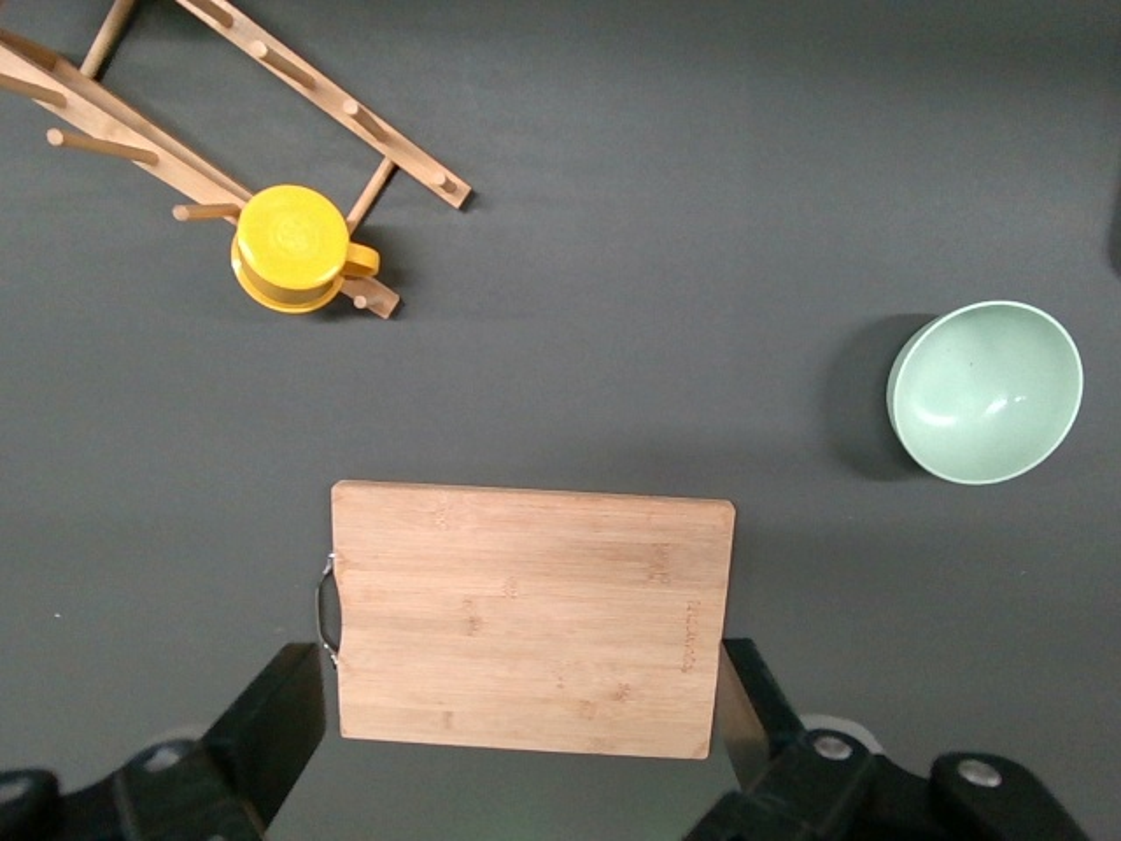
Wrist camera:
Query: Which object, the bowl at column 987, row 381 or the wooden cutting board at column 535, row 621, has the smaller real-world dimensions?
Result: The bowl
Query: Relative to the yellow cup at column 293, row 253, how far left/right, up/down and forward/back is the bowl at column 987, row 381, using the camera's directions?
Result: 50.3 cm right, then 7.3 cm down, then 10.4 cm forward
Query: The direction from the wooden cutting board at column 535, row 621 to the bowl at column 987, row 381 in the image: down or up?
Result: Up
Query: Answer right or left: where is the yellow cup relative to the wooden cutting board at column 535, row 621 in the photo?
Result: Left
